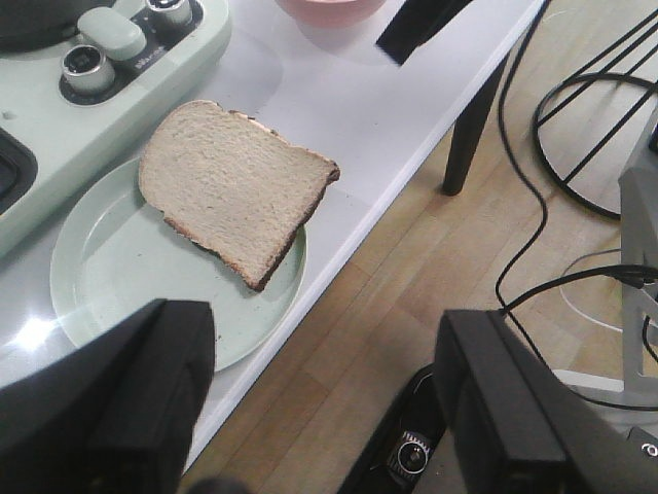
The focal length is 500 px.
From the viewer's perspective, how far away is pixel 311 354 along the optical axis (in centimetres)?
112.0

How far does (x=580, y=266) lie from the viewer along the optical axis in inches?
47.40

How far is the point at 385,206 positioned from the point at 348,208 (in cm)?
3.0

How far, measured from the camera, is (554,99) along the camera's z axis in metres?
1.405

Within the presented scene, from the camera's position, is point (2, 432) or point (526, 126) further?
point (526, 126)

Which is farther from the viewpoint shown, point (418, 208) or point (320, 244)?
point (418, 208)

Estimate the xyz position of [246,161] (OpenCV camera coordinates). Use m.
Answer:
(-0.064, -0.048, 0.386)

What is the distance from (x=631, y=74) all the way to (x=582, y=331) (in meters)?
0.786

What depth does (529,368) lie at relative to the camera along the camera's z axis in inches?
3.56

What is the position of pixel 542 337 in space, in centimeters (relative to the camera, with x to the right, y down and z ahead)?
(47.3, 25.1, 113.1)

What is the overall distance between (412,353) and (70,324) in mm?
875

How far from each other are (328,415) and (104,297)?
0.789 m

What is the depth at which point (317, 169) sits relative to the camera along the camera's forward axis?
36.9cm

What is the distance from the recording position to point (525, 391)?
0.278 feet

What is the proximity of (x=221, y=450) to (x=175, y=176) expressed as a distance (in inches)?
32.28

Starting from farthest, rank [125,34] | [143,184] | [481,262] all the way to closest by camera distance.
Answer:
[481,262] > [143,184] > [125,34]

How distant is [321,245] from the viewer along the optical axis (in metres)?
0.396

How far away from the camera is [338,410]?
3.497 ft

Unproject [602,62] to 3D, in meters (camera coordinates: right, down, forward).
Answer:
(0.774, -0.459, 1.442)

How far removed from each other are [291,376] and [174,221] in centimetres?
79.3

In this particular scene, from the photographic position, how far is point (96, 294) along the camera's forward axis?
372 millimetres

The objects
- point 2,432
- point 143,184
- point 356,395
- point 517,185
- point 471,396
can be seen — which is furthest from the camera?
point 517,185

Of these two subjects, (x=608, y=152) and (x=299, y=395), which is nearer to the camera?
(x=299, y=395)
